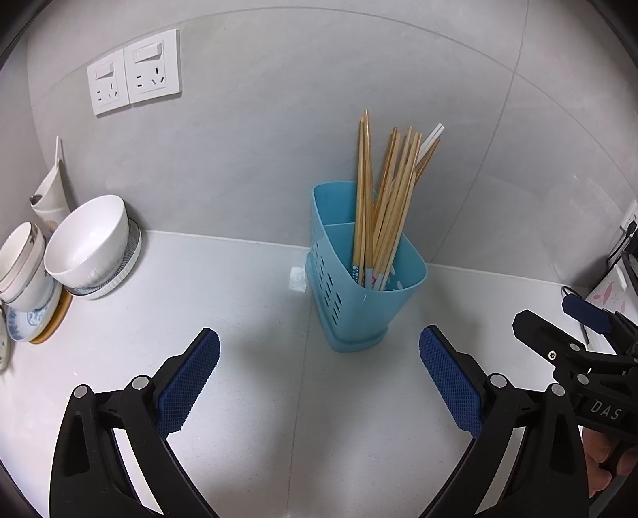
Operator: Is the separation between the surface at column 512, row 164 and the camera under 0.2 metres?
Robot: No.
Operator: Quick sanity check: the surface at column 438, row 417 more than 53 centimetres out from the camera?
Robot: No.
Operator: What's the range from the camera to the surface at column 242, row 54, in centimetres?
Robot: 19.2 centimetres or so.
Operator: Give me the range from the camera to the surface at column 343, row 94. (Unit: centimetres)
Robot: It's roughly 23.2 centimetres from the lens.
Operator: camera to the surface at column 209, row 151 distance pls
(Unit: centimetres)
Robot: Around 28.9 centimetres.
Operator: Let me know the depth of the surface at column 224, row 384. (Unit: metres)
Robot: The surface at column 224, row 384 sits about 0.289 metres away.
